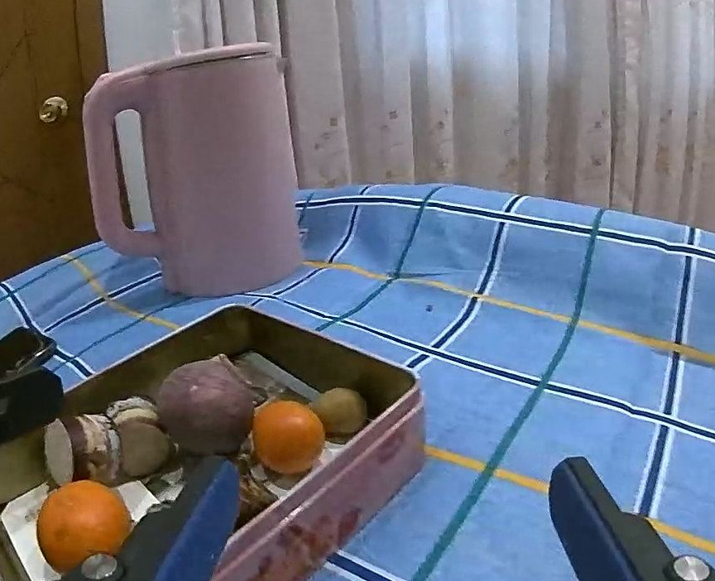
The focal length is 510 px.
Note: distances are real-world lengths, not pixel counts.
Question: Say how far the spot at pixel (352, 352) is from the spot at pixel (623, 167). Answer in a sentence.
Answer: The spot at pixel (352, 352) and the spot at pixel (623, 167) are 54.9 inches apart.

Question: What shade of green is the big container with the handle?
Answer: It isn't green; it's pink.

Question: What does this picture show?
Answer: A pink pitcher-like container with a handle stands on a blue checked cloth beside an open box of fruit and other items, with gripper fingers in the foreground and curtains behind.

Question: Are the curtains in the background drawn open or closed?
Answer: The curtains are drawn closed.

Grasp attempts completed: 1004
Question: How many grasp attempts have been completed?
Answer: 1004 grasp attempts

